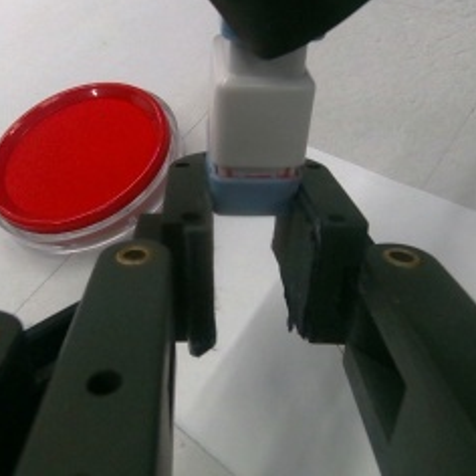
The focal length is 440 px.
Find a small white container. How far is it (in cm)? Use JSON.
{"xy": [261, 107], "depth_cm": 6.9}
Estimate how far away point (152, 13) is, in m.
0.242
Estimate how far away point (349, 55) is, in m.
0.191
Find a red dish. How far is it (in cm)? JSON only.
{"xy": [79, 164], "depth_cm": 17.0}
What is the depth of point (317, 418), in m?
0.116
